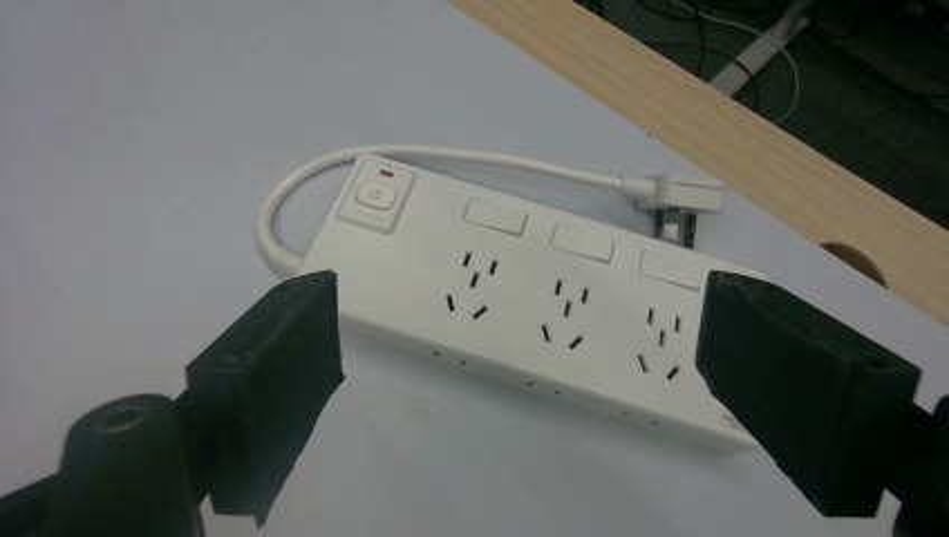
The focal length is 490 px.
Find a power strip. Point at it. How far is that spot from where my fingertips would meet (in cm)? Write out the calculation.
Where the fingertips would meet: pixel (512, 296), depth ≈ 11.2 cm
Power strip: pixel (529, 296), depth ≈ 22.2 cm
Forward = object depth - fingertip depth = 22.2 - 11.2 = 11.0 cm
Right of the fingertips ≈ 1.6 cm
Down from the fingertips ≈ 0.7 cm
Straight-line distance = sqrt(forward^2 + right^2 + down^2) = sqrt(11.0^2 + 1.6^2 + 0.7^2) = 11.1 cm
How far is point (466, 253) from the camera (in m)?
0.230
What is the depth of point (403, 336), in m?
0.212
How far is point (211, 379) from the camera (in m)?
0.064
